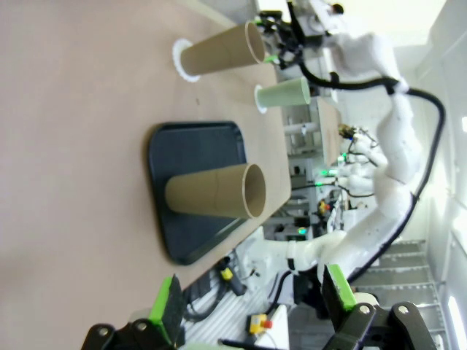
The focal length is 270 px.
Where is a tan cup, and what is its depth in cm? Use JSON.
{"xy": [230, 191], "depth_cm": 37.2}
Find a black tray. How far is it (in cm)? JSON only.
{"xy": [182, 147], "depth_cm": 50.0}
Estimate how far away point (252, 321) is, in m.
0.979
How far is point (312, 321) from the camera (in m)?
3.563
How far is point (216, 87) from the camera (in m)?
0.623
